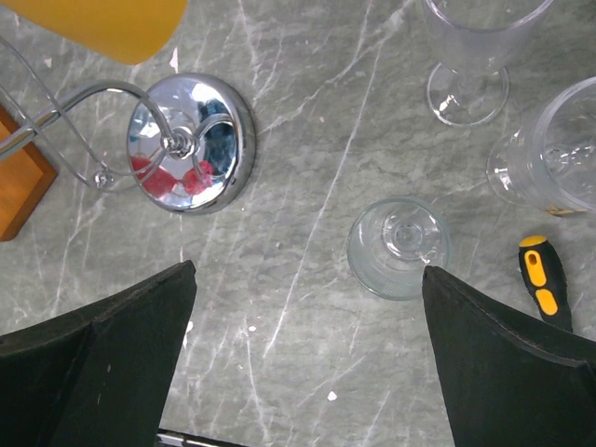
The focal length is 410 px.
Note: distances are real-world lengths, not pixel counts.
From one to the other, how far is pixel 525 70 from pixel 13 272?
0.634 m

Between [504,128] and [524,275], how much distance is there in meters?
0.124

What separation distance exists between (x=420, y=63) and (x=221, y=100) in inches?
7.54

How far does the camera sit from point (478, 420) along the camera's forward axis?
93 mm

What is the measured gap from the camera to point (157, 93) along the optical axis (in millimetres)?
424

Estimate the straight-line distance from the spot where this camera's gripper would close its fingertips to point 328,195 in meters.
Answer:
0.247

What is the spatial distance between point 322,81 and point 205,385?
349mm

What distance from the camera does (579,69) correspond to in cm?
31.0

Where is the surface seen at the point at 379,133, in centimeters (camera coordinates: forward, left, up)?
(36.9, -7.6, 8.3)

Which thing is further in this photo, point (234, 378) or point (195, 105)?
point (234, 378)

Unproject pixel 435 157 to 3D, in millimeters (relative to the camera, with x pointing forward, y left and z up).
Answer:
(354, -123, 59)

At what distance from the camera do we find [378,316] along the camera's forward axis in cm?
38.3

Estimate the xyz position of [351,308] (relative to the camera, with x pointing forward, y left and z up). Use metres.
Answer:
(0.392, -0.053, -0.083)

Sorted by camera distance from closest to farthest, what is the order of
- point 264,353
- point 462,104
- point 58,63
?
point 462,104
point 264,353
point 58,63

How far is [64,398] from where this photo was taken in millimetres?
78

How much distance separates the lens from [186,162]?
41.7 cm

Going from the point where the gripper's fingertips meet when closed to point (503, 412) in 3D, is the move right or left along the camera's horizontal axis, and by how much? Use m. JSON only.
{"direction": "right", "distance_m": 0.038}

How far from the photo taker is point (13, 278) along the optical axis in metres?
0.548

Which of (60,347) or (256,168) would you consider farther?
(256,168)

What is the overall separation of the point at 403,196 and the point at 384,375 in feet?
0.568

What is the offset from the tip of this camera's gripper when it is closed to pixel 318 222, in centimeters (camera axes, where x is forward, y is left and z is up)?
(24.7, -1.8, 1.9)

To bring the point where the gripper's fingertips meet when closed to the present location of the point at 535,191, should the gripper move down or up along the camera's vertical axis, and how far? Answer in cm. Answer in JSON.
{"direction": "up", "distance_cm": 3.4}

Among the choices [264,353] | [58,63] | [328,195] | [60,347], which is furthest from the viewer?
[58,63]

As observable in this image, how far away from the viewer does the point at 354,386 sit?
39.7 centimetres

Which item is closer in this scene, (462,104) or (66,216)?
(462,104)

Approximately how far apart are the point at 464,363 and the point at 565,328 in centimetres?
27.5

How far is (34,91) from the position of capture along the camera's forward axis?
50.9 centimetres
